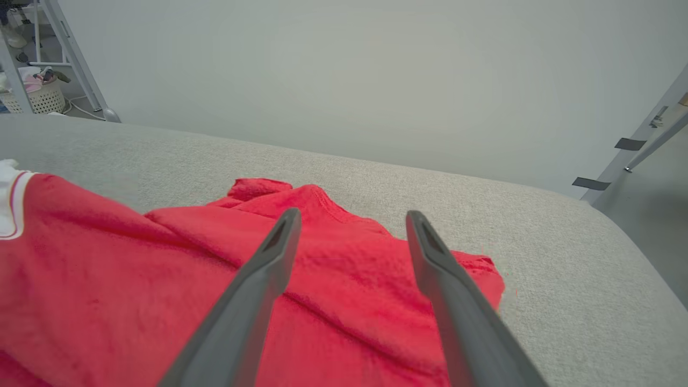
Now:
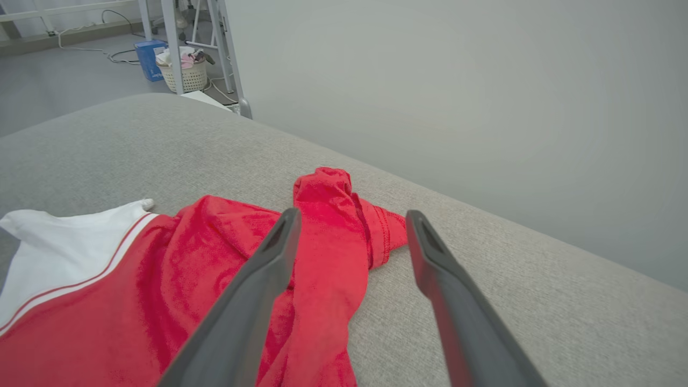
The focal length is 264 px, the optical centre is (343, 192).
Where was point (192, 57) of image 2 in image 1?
[39, 77]
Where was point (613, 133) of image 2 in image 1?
[433, 76]
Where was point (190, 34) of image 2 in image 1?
[33, 54]
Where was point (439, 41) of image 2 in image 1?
[285, 19]
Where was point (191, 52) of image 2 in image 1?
[37, 72]
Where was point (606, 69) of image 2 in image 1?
[414, 25]
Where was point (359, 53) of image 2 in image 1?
[218, 40]
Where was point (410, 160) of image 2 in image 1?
[294, 135]
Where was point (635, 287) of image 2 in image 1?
[459, 181]
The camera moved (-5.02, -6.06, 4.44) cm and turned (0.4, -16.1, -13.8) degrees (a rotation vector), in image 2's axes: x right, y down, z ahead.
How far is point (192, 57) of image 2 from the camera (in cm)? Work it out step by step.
Match in image 1: (39, 77)
Lens distortion: too large to triangulate
Depth: about 137.3 cm
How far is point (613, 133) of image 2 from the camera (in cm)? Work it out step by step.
Match in image 1: (433, 76)
Lens distortion: too large to triangulate
Depth: about 34.9 cm
